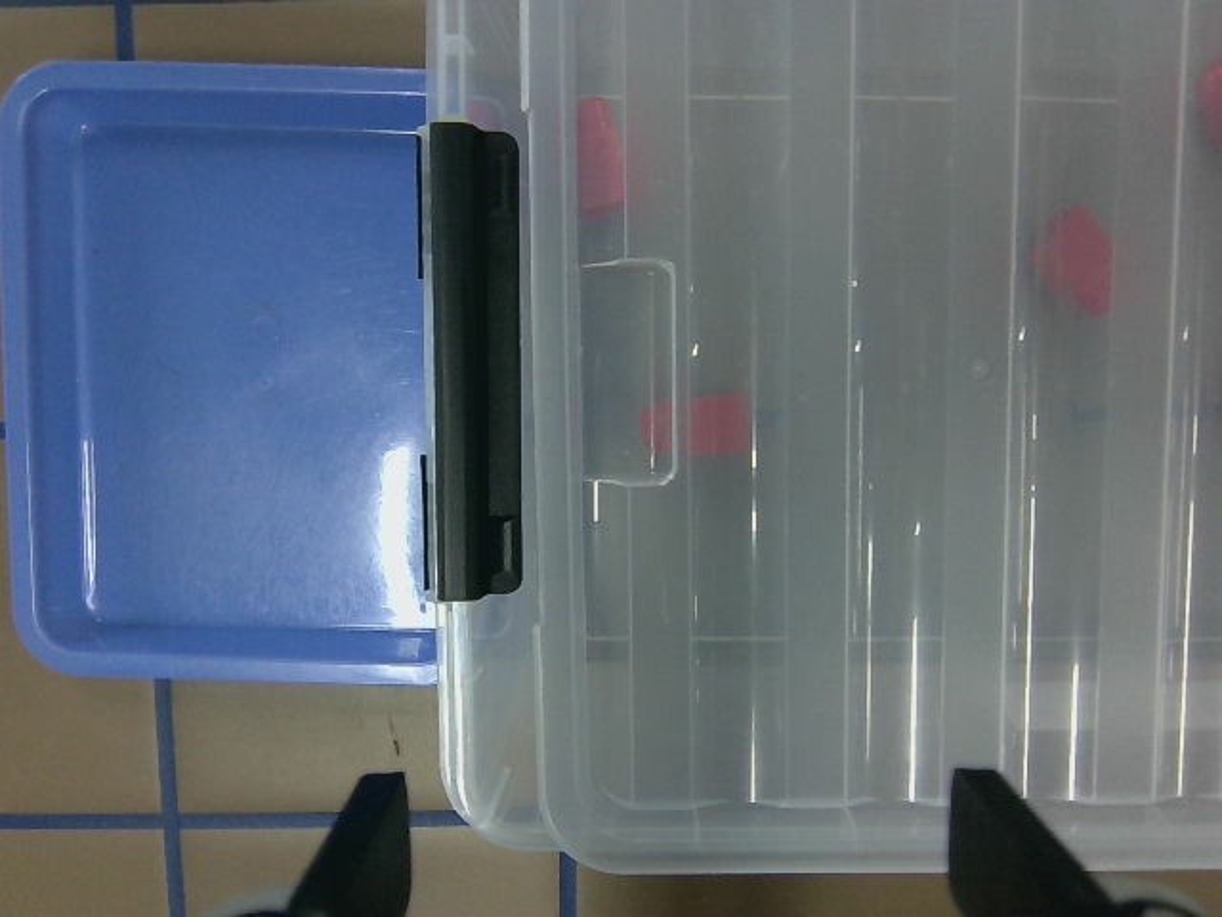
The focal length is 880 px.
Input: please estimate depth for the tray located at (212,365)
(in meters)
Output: The z-distance from the camera to the tray located at (212,365) is 0.503 m.
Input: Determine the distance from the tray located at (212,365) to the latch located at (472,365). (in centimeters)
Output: From the tray located at (212,365) to the latch located at (472,365) it is 24.6 cm.
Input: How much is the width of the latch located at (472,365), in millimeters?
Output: The latch located at (472,365) is approximately 33 mm in width.
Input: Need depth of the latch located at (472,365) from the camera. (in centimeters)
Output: The depth of the latch located at (472,365) is 33.3 cm.
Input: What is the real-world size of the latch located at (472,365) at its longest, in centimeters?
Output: The real-world length of the latch located at (472,365) comes to approximately 17.7 cm.
